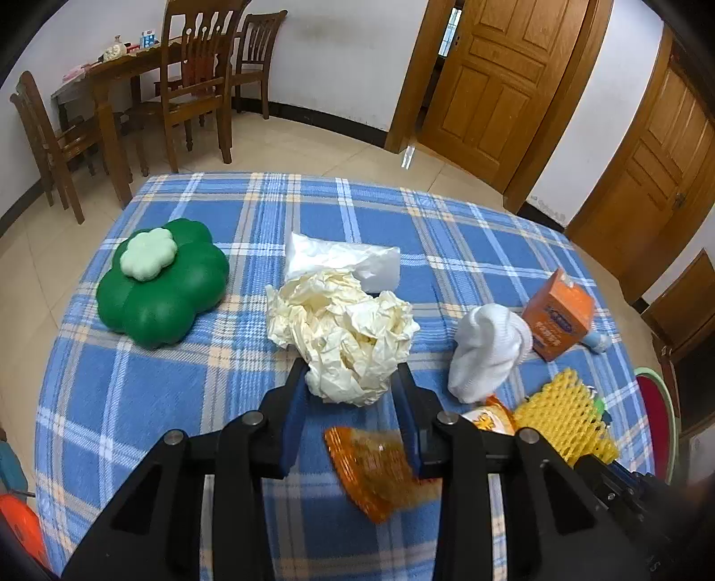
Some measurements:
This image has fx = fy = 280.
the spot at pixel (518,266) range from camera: 0.244 m
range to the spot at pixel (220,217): 0.204 m
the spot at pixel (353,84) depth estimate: 1.411 m
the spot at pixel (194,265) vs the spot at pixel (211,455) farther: the spot at pixel (194,265)
